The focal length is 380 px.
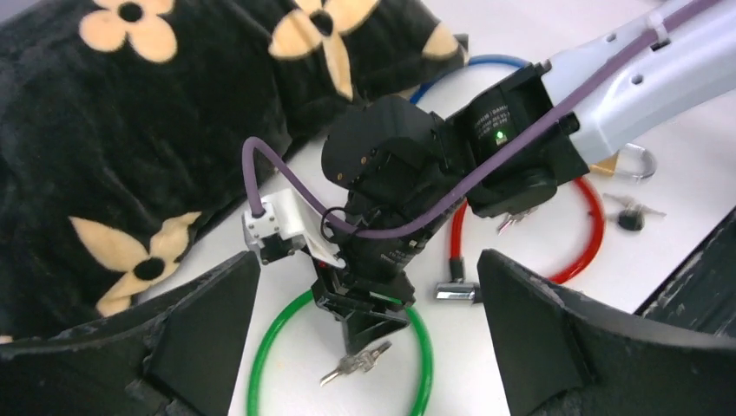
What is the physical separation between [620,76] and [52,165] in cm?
43.8

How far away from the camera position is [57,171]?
32.8cm

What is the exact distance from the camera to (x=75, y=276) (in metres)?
0.346

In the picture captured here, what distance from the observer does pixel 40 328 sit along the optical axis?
33.9 centimetres

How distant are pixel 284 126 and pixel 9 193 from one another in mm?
266

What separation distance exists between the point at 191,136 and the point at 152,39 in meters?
0.096

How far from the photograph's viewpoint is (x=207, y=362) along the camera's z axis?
0.100 metres

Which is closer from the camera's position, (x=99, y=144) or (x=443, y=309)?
(x=99, y=144)

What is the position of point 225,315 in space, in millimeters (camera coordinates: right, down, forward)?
(-45, 32, 113)

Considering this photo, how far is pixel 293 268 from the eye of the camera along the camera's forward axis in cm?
45.0

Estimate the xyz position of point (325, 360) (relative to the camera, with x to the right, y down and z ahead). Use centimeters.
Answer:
(-5.2, 16.3, 40.2)

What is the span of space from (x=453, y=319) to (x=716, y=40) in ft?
1.052

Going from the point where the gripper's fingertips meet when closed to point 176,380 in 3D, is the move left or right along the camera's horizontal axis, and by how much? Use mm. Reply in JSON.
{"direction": "left", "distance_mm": 43}

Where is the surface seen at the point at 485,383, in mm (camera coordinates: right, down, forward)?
(115, 180, 385)

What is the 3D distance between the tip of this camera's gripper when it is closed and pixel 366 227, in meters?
0.147

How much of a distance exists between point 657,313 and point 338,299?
1.183 feet

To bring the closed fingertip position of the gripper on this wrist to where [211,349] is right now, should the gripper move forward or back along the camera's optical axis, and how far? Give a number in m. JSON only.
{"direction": "back", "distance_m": 0.046}

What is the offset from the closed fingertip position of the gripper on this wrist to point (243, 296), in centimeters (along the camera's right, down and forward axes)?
(-4.3, 1.1, -2.1)

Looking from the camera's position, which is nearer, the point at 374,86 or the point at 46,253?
the point at 46,253

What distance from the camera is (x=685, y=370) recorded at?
0.051 meters

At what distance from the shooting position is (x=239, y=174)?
17.16 inches

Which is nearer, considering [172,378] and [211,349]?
[172,378]

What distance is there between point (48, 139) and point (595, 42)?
1.422 feet

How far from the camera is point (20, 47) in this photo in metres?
0.345

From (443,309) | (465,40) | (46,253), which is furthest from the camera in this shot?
(465,40)

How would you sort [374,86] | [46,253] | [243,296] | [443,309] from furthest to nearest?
1. [374,86]
2. [443,309]
3. [46,253]
4. [243,296]

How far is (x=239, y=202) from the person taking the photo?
0.492 meters
